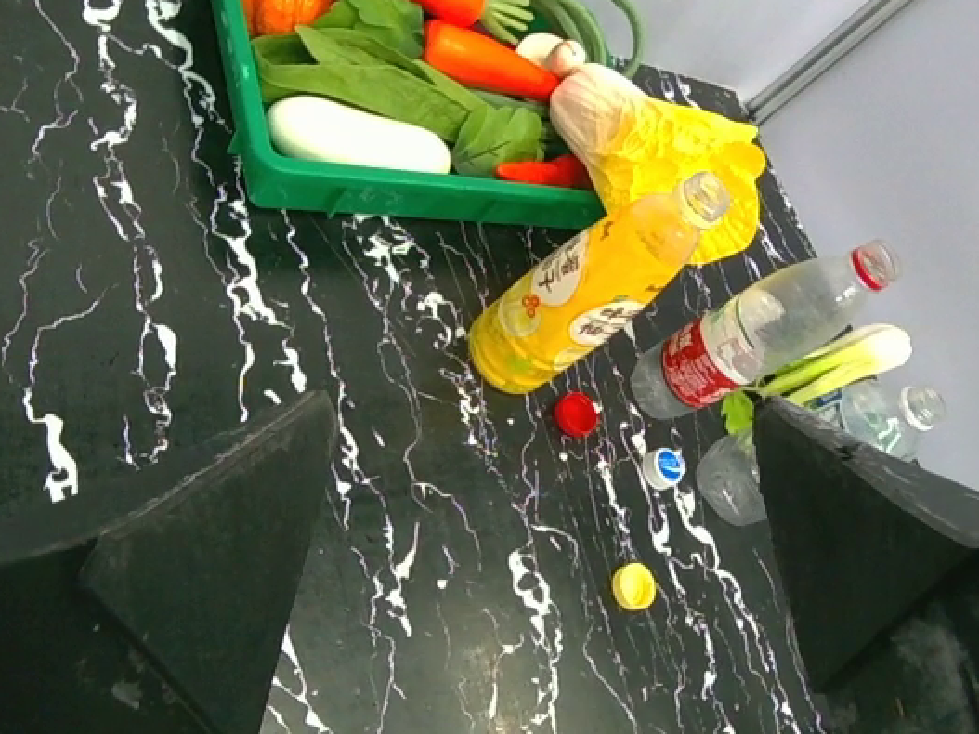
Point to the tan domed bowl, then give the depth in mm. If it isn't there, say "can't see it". can't see it
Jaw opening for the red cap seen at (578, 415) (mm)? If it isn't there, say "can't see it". around 35 mm
